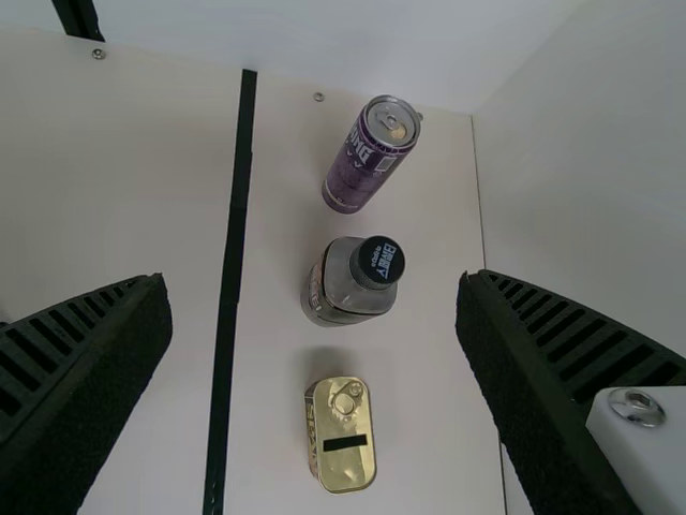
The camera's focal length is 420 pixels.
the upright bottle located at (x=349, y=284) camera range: 33.6 centimetres
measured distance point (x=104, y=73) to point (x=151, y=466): 41.7 centimetres
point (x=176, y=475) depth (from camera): 37.9 centimetres
